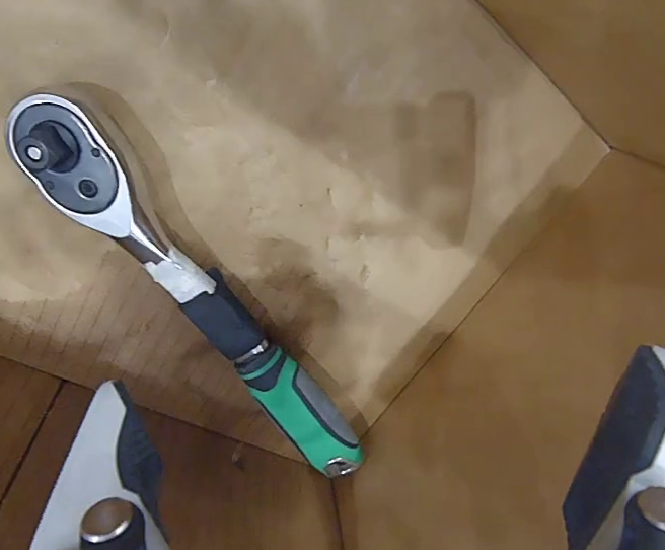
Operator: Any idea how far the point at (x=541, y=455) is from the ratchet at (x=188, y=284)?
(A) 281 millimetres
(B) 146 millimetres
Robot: B
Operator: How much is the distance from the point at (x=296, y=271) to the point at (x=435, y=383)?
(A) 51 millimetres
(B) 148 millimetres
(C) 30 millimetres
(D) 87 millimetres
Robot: D
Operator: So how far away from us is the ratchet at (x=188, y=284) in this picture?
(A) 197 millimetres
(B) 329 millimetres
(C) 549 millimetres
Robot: A
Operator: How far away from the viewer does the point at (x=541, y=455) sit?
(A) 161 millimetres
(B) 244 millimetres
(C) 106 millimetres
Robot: A
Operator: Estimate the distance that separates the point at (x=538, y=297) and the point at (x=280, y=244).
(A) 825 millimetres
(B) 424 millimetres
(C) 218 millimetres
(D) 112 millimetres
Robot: D
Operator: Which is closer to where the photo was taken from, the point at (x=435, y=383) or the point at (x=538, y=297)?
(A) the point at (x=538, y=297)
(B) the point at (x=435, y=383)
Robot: A
